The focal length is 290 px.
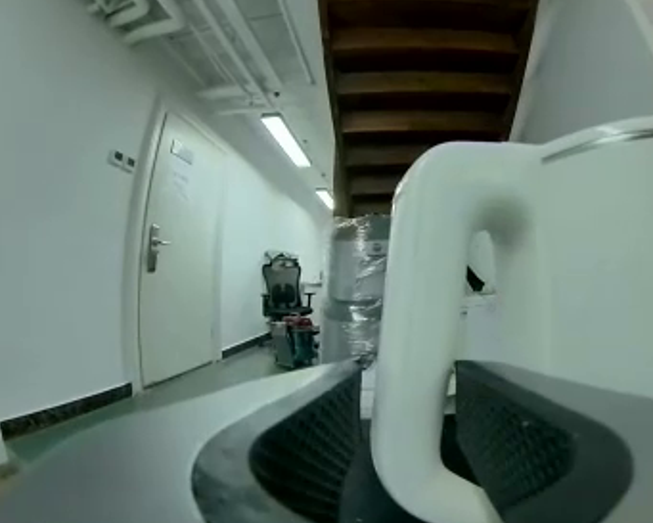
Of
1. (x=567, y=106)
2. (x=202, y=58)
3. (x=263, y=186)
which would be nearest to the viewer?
(x=567, y=106)

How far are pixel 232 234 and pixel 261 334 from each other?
1481 mm

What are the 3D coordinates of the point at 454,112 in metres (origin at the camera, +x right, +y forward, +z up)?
(0.869, 1.723, 1.062)

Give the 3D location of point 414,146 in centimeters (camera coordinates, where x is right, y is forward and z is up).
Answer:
(64.3, 200.9, 87.6)

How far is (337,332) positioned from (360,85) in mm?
1504

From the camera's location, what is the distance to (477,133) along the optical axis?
1.760m

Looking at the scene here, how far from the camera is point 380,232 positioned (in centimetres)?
146.0

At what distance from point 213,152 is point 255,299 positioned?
1925mm

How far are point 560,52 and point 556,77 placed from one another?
0.156m

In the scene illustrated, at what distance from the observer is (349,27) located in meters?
1.443

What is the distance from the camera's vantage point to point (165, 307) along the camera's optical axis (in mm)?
2347

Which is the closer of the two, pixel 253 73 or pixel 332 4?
pixel 332 4

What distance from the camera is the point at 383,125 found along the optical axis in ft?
6.029

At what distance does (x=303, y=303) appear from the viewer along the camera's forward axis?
4326 mm

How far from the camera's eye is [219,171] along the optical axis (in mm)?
3012

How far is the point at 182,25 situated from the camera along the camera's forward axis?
4.909ft

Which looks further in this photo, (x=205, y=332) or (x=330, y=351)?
(x=205, y=332)
